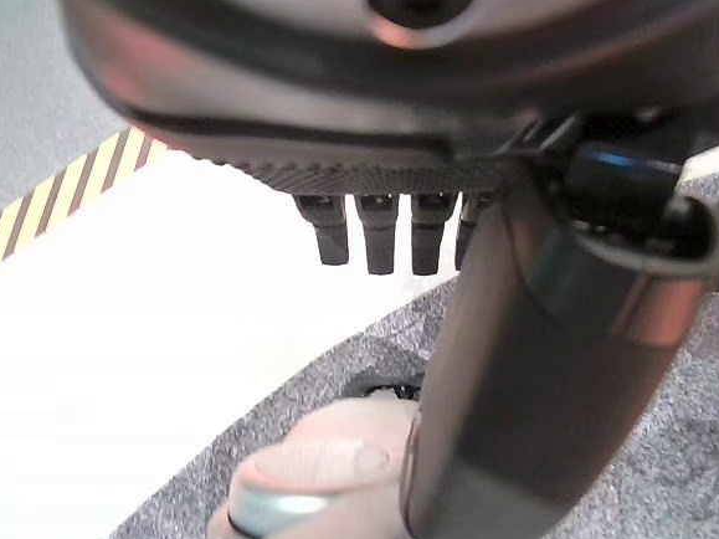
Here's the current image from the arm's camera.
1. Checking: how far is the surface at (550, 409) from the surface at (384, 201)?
11.0 centimeters.
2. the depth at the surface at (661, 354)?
5.6 centimeters.
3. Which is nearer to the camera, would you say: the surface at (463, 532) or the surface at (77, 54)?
The surface at (77, 54).
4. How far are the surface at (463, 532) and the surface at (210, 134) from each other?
10.6 centimeters.
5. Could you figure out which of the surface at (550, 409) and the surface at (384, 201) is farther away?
The surface at (384, 201).
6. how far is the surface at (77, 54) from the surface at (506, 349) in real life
7.9 centimeters.
